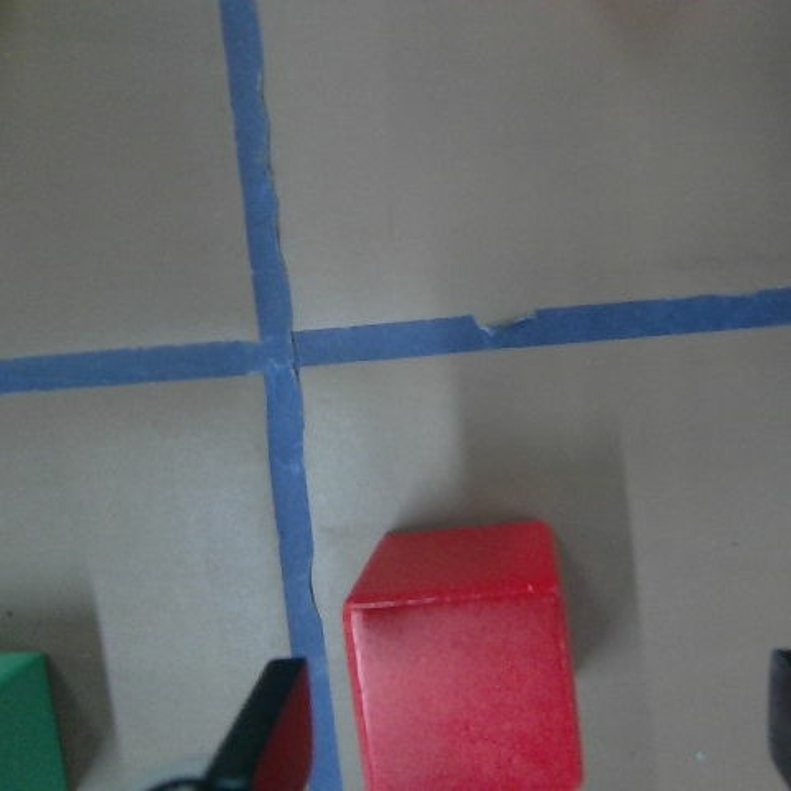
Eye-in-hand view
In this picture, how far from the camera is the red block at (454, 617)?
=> 168 millimeters
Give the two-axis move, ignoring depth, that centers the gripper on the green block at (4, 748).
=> left 138 millimeters; down 41 millimeters
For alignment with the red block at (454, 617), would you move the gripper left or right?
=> left
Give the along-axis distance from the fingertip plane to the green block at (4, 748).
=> 38 millimeters
